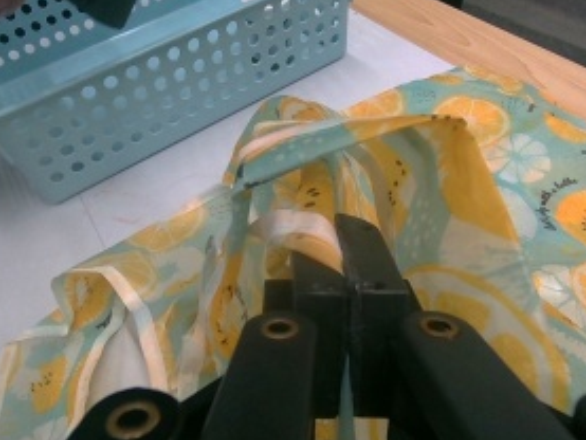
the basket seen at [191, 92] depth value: 12.8 inches.
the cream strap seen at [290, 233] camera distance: 3.8 inches.
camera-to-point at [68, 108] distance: 10.9 inches.
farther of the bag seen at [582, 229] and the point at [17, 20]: The point at [17, 20].
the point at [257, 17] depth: 12.5 inches.
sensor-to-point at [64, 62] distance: 17.3 inches.
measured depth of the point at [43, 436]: 8.7 inches.
